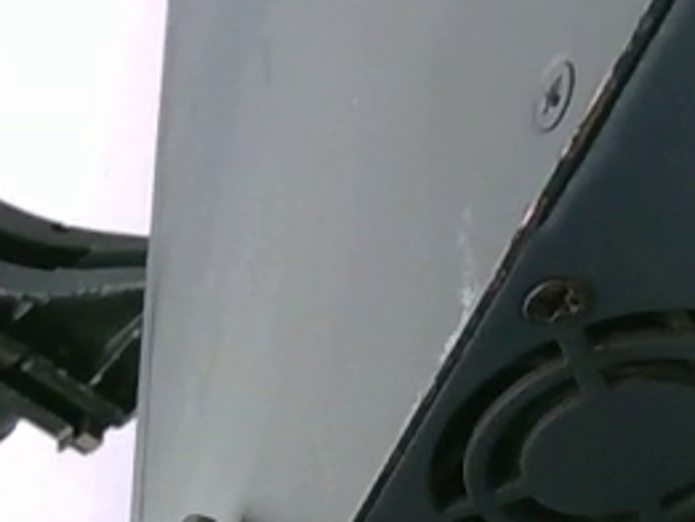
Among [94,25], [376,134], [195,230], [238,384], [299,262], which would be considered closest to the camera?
[376,134]

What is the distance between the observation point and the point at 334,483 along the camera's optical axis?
0.110 m

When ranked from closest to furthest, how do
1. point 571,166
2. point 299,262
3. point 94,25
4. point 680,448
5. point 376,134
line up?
point 571,166
point 680,448
point 376,134
point 299,262
point 94,25

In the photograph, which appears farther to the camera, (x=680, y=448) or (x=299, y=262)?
(x=299, y=262)

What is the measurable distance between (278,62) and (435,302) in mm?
105

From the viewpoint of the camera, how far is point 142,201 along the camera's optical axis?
96.7 cm

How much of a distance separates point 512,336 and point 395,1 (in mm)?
54

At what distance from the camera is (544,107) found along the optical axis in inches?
3.15

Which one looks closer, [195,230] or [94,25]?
[195,230]

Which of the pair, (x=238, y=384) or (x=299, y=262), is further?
(x=238, y=384)

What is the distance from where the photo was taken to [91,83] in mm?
955

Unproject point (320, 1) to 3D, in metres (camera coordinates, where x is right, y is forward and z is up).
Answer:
(-0.004, 0.166, 0.039)

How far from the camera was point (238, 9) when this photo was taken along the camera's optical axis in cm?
24.8

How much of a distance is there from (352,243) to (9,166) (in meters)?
0.860

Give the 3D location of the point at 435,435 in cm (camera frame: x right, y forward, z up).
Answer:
(0.8, 9.3, -1.6)

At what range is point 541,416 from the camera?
0.306 feet

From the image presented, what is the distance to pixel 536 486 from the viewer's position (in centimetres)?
9.9

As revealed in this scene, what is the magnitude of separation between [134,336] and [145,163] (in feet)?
1.798

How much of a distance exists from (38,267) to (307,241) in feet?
1.071

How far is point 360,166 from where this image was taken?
0.408ft

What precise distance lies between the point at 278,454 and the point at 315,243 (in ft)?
0.090

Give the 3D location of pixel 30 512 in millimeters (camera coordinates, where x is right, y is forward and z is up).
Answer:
(-275, 927, -221)

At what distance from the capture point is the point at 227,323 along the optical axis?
0.183 metres
